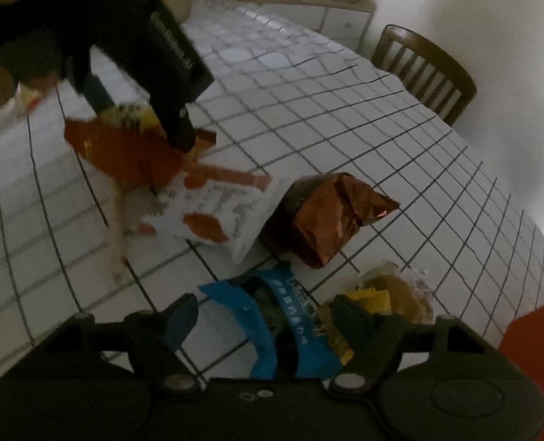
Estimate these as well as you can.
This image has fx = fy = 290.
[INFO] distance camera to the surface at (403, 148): 34.2 cm.
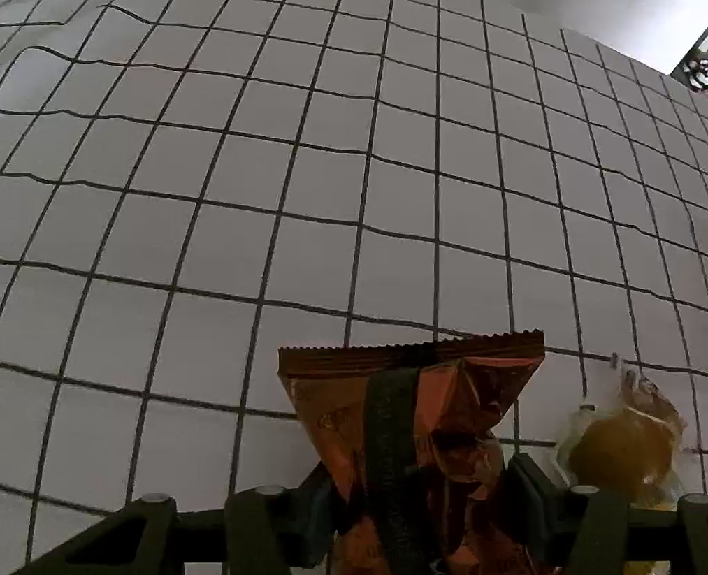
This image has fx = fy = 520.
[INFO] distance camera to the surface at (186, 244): 22.4 cm.
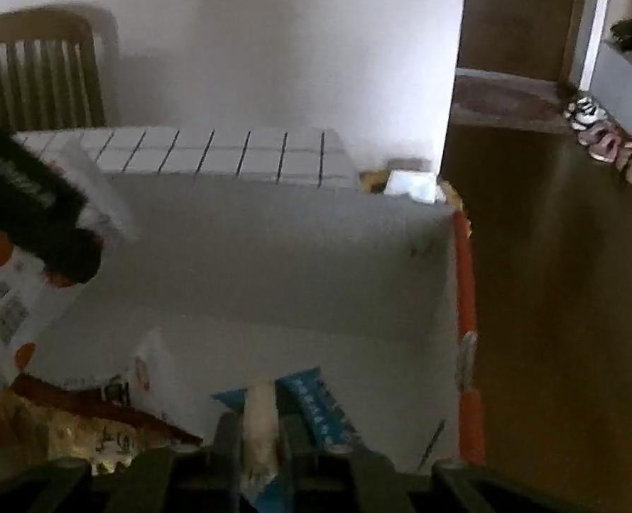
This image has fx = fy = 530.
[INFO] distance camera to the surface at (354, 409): 29.8 cm.
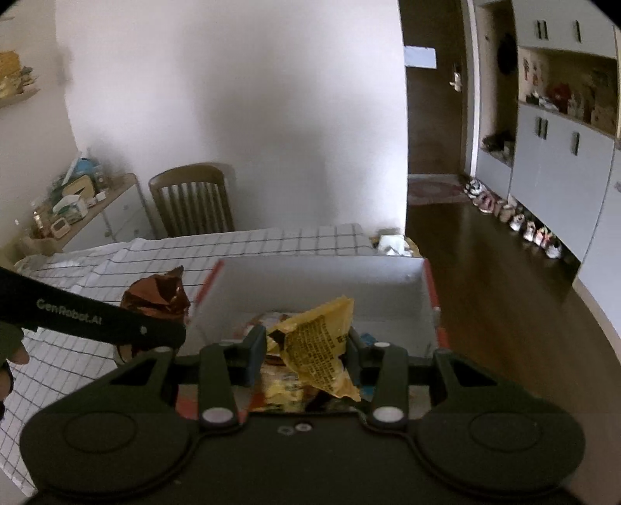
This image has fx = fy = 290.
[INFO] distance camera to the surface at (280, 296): 41.6 cm.
